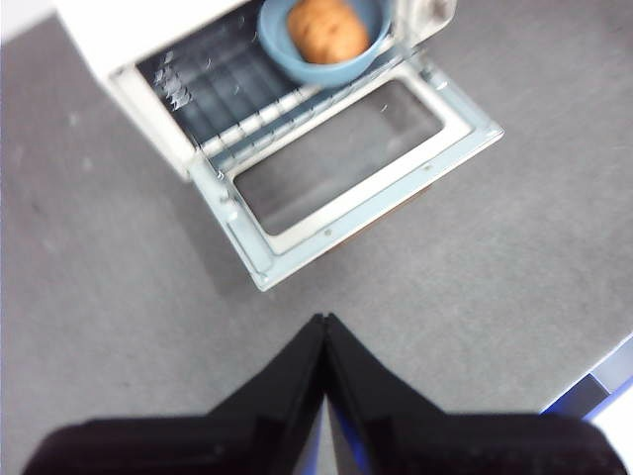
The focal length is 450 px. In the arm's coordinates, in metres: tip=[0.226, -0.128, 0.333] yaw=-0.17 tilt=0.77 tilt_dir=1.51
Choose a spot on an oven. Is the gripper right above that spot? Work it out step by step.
Oven: at (149, 30)
Spot straight below the gripper: (364, 406)
Gap right in the picture ≈ -0.143 m
Gap up in the picture ≈ 0.259 m
Picture right, in the arm's axes = (cos(yaw), sin(yaw)) = (cos(-0.17), sin(-0.17)) = (0.986, -0.169)
Picture up, in the arm's axes = (-sin(yaw), cos(yaw)) = (0.169, 0.986)
Move = gap right * picture right + gap up * picture up = -0.143 * (0.986, -0.169) + 0.259 * (0.169, 0.986) = (-0.097, 0.280) m
Target = tip + move = (0.226, -0.128) + (-0.097, 0.280) = (0.129, 0.152) m
Distance to move = sqrt((-0.097)^2 + 0.280^2) = 0.296 m
Lined up (within 0.02 m)? 0.296 >= 0.02, so no
